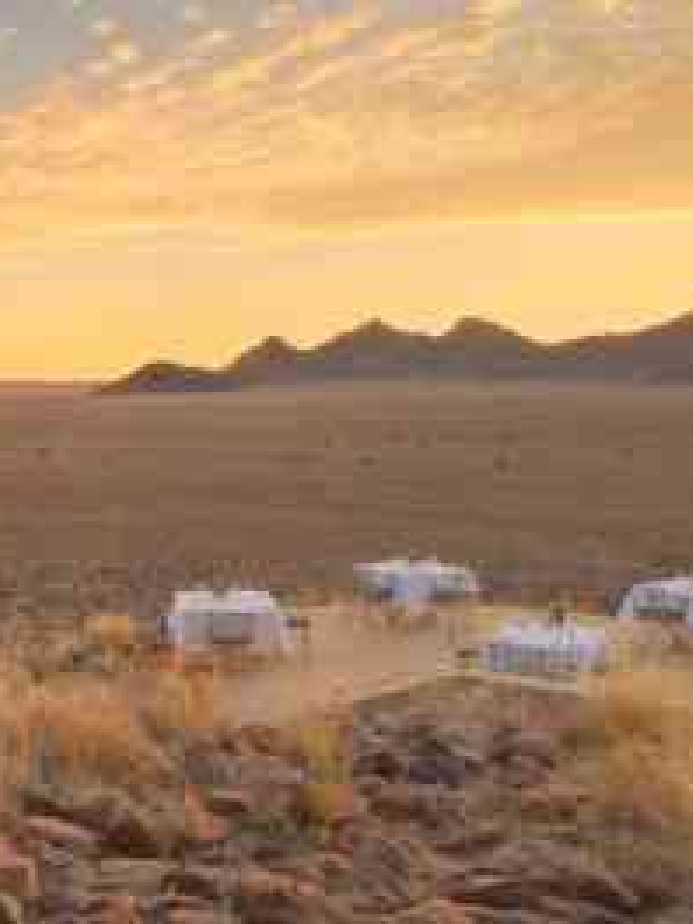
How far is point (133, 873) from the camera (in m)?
4.875
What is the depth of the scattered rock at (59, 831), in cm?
533.4
